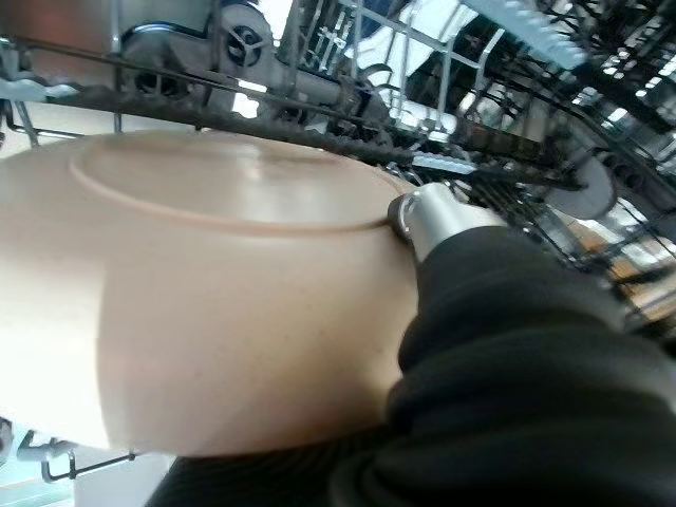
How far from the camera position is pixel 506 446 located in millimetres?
43

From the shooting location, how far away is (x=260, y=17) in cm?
16.4

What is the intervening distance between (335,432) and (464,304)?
43 millimetres

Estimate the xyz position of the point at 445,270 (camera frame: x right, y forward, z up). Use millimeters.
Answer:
(25, 69, -3)

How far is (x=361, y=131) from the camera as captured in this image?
0.663 ft

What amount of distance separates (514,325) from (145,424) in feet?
0.25

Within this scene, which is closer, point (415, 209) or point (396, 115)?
point (415, 209)

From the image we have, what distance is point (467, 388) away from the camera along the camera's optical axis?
49 mm

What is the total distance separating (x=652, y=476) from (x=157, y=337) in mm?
85

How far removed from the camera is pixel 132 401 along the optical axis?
0.233ft

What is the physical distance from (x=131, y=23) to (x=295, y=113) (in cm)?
8.7

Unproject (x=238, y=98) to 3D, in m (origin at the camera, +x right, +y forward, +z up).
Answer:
(-0.049, 0.169, 0.084)

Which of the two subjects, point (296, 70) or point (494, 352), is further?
point (296, 70)

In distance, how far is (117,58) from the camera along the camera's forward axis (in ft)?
0.45

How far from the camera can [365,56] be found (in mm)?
216

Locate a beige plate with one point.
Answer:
[211, 286]

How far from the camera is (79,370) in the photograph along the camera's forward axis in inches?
2.77

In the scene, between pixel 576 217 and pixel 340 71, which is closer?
pixel 340 71
